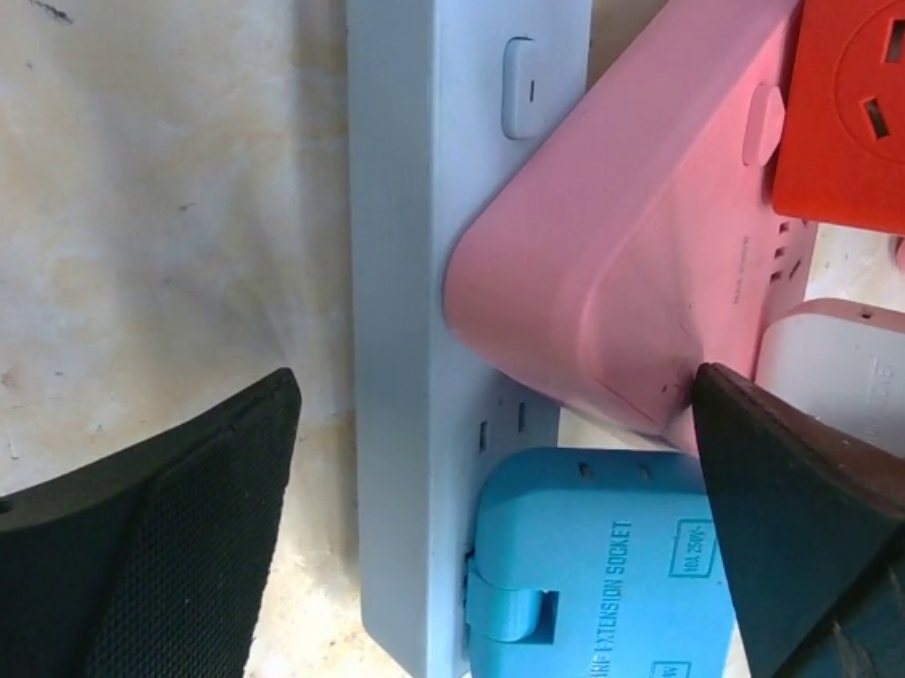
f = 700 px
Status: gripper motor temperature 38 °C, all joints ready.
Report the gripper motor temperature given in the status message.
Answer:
38 °C
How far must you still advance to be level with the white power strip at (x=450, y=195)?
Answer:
roughly 0.010 m
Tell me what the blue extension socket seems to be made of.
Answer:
Hard plastic
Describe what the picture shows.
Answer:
Two dark gripper fingers reach over a cluster of white, pink, blue and red electrical sockets and power strips on a pale, marbled surface.
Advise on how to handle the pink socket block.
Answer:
Grip it firmly by its smooth sides and lift it slowly, as it is resting against other items.
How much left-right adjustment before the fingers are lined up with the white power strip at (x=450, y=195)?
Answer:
left: 0.009 m
